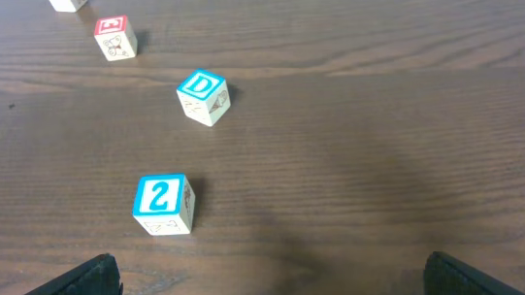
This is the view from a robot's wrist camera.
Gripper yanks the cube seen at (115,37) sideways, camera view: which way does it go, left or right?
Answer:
right
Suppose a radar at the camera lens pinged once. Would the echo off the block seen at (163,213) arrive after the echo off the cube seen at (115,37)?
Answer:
no
